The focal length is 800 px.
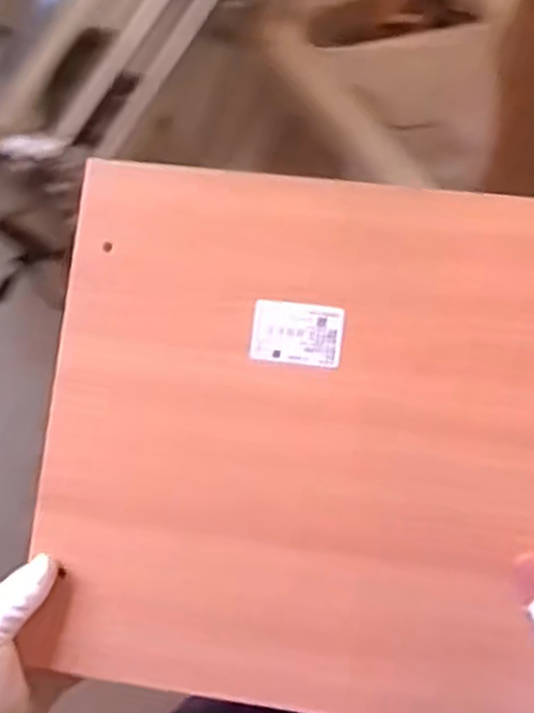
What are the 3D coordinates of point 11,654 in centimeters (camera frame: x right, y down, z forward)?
(-16.2, 18.9, 54.5)

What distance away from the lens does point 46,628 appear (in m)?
0.559

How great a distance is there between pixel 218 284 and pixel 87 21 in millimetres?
398

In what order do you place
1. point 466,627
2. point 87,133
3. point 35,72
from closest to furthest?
1. point 466,627
2. point 35,72
3. point 87,133

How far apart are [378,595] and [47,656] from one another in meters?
0.222

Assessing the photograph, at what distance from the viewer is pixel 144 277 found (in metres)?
0.546

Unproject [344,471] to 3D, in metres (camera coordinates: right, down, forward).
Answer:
(0.053, 0.076, 0.543)

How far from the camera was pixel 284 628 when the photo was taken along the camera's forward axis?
1.777 ft

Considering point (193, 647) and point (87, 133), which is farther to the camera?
point (87, 133)

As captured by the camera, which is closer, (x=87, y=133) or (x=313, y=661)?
(x=313, y=661)

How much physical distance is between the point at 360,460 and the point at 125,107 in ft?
1.669

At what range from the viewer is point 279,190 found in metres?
0.526

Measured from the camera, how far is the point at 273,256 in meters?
0.536

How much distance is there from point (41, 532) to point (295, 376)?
19.9 centimetres

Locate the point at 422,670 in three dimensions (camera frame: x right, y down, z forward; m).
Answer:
(0.101, 0.199, 0.528)

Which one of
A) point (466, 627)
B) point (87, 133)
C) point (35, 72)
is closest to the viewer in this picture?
point (466, 627)

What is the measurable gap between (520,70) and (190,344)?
4.820 ft

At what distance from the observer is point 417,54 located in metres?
1.072

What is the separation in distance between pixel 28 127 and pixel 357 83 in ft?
1.677

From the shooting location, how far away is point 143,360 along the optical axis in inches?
21.65

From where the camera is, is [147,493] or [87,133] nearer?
[147,493]

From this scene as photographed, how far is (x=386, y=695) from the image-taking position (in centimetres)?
53.2

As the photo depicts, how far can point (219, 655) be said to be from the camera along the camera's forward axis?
0.548 metres
